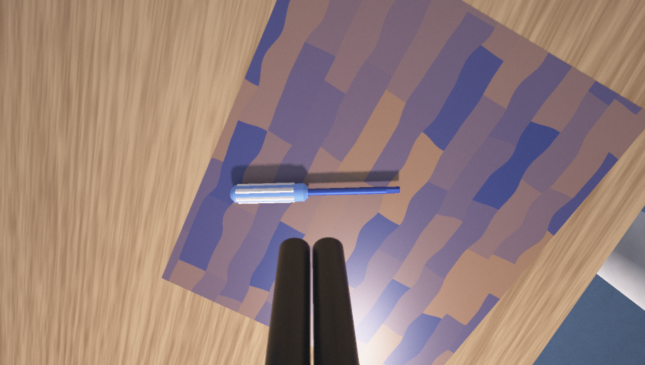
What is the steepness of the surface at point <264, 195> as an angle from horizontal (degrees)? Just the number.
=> 5
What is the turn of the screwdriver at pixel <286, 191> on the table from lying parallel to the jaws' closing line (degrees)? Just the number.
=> 3
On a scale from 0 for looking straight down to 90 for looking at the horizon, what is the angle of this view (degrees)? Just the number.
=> 18
